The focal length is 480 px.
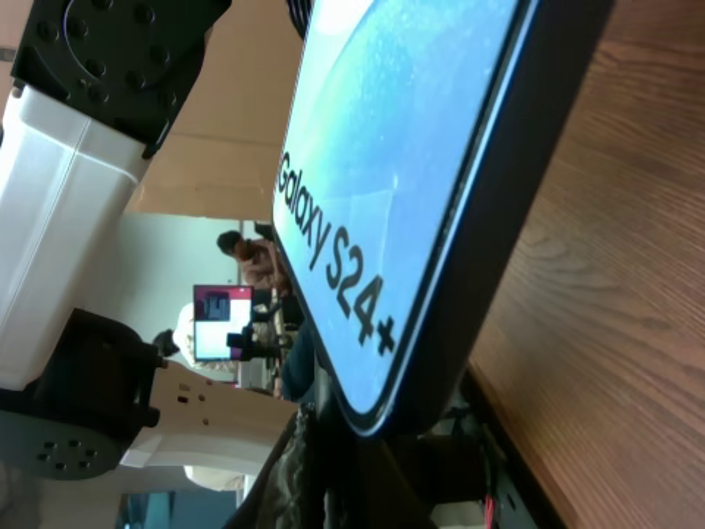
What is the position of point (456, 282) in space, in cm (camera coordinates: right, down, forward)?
(1.0, 0.2, 4.4)

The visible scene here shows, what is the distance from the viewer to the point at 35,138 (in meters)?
0.19

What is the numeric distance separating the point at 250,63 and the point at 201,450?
0.72 m

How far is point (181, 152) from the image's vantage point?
89.2 cm

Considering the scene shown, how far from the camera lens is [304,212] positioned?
8.4 centimetres

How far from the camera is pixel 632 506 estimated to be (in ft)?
1.09

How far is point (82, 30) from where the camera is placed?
170 millimetres

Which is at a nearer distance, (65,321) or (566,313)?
(65,321)

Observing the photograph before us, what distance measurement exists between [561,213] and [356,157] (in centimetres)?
39.7

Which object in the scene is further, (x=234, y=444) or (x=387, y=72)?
(x=234, y=444)

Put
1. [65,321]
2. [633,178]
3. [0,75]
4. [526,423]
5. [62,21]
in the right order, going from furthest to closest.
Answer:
1. [0,75]
2. [526,423]
3. [633,178]
4. [65,321]
5. [62,21]

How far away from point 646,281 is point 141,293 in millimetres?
3913

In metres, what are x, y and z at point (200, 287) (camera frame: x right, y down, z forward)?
(-1.085, 0.162, 3.380)

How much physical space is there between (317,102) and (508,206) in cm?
5.2

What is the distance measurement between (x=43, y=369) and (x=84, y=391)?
0.03 meters

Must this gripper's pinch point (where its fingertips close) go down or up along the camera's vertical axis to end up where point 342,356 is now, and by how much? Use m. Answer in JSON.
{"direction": "up", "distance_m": 0.022}

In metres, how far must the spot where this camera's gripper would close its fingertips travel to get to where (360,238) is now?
0.05

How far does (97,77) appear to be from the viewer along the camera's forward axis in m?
0.18

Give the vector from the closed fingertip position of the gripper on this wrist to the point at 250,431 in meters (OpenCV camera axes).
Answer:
(-0.075, 0.090, 0.259)

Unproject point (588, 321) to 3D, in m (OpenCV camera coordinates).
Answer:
(0.188, 0.045, 0.380)

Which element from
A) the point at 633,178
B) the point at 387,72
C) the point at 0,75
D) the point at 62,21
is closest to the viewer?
the point at 387,72

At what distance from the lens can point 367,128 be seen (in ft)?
0.20

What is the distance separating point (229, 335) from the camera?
10.531 feet

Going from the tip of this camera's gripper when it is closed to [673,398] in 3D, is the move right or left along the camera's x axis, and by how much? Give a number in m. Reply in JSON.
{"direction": "right", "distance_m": 0.207}

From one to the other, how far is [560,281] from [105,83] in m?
0.37

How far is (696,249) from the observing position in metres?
0.29
